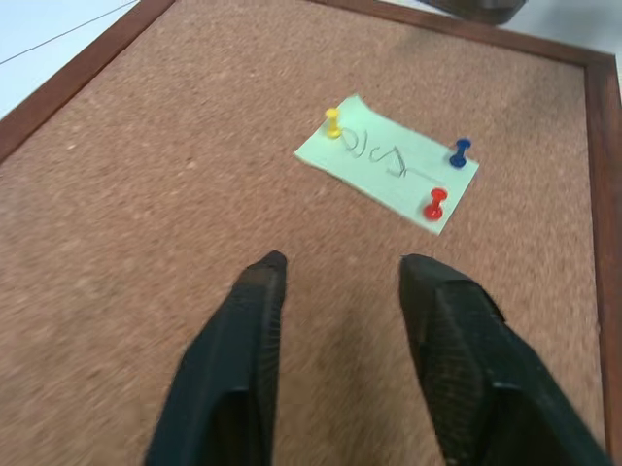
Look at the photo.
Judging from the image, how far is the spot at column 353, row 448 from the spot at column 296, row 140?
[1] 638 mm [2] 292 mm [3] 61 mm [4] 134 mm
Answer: 4
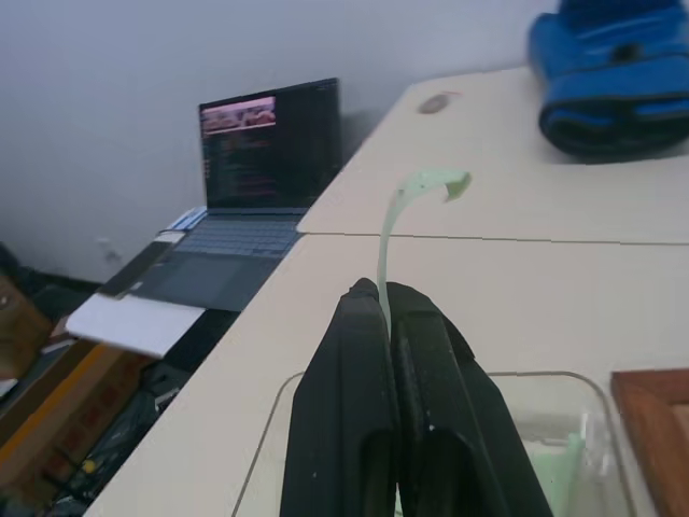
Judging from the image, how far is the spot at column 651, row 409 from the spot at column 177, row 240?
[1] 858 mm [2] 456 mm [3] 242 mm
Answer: 1
